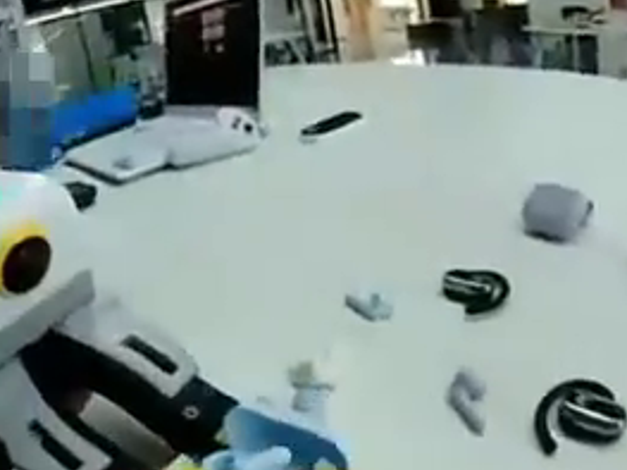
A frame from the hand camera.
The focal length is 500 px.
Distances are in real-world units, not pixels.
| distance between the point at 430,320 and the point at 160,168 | 0.50m. |
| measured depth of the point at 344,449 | 0.15m. |
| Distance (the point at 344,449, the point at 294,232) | 0.27m. |
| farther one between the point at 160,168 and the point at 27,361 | The point at 160,168. |
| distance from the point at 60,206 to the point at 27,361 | 0.07m. |
